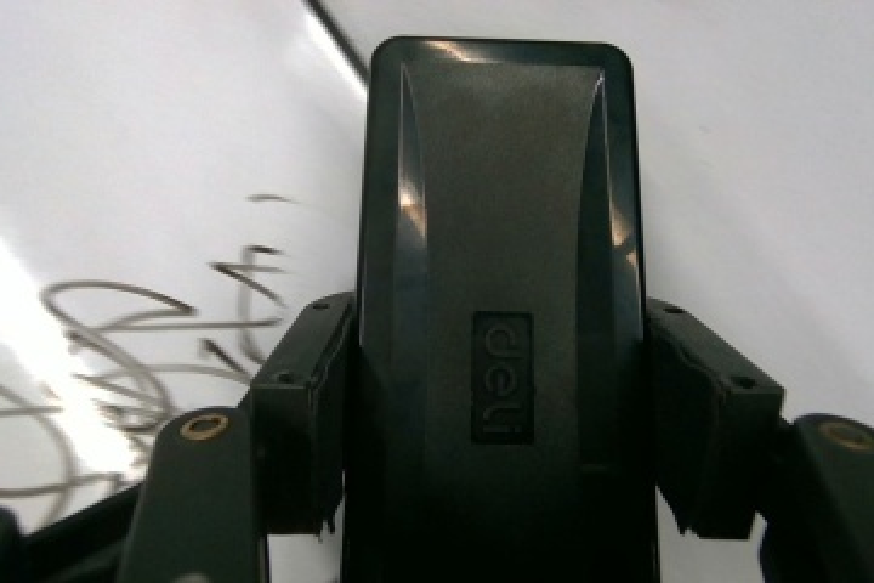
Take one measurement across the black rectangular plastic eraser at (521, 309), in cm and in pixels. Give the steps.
True size ≈ 4.1 cm
Edges: (360, 309), (642, 309)
Apparent size = 642 - 360 = 282 px
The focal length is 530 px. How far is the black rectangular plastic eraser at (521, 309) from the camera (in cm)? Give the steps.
Depth = focal length × true size / apparent size = 530 × 4.1 / 282 = 7.7 cm
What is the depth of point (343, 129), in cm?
12.4
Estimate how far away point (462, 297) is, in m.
0.076
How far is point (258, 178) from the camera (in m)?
0.118
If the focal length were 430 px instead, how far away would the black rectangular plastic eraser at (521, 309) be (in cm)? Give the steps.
Depth = focal length × true size / apparent size = 430 × 4.1 / 282 = 6.3 cm
